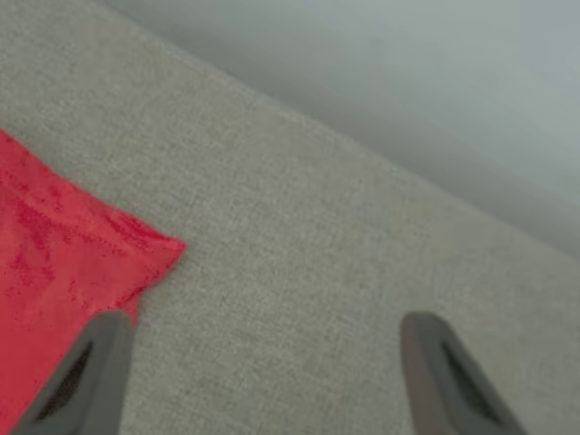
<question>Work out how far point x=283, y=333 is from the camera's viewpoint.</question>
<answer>28.2 cm or so.</answer>
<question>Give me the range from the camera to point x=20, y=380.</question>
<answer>Point x=20, y=380 sits about 24.2 cm away.</answer>
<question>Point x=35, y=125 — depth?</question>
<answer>Estimated at 29.3 cm.</answer>
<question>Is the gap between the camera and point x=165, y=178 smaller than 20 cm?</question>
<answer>no</answer>
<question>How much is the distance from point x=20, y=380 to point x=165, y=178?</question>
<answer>Straight line: 10.7 cm.</answer>
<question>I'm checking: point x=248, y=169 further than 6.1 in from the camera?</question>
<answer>yes</answer>
